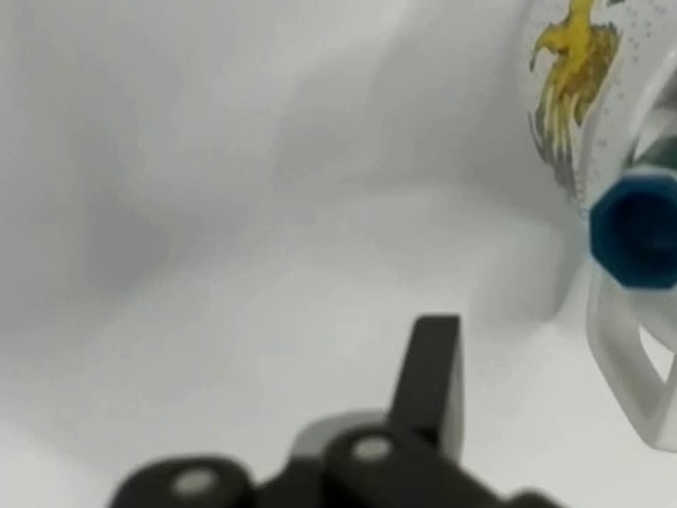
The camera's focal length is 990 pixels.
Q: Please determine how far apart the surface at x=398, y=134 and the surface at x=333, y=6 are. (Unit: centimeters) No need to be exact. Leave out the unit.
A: 4
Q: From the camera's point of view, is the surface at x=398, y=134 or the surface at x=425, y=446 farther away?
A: surface at x=398, y=134
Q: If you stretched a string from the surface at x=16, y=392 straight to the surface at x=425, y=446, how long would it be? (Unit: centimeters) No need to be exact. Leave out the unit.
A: 19
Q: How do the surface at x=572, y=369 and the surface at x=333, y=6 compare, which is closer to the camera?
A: surface at x=333, y=6
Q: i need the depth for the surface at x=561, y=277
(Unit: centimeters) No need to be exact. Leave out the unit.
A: 30
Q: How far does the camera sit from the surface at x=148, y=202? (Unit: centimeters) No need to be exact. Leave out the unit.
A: 26
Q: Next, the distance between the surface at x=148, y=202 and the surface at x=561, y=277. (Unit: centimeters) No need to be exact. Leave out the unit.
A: 12
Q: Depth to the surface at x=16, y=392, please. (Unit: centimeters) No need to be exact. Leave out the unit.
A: 28
